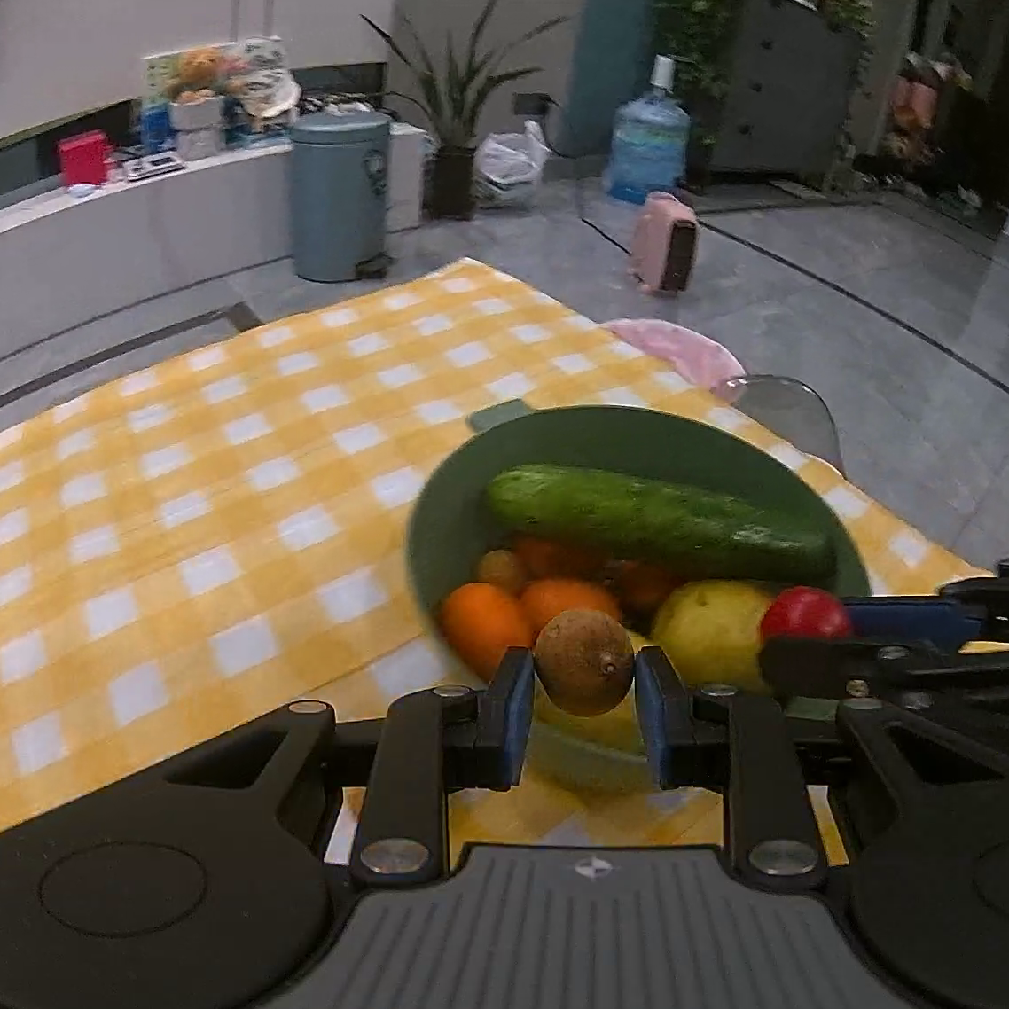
How much jaw opening does the dark green cucumber @ x=684, y=528 require in cm? Round it. Spell it out. Three centimetres.
Find the distance between the grey bin @ x=340, y=152 and the camera. Measure in cm. Round it. Spell it out. One hundred twenty-four centimetres.
Quick check: how far is the grey bin @ x=340, y=152 from the dark green cucumber @ x=684, y=528 in cm? Round it. Spell it out. One hundred thirty-eight centimetres.
Could you tell me how long the dark green cucumber @ x=684, y=528 is in the real world in cm? Round it. Spell it out. Sixteen centimetres.
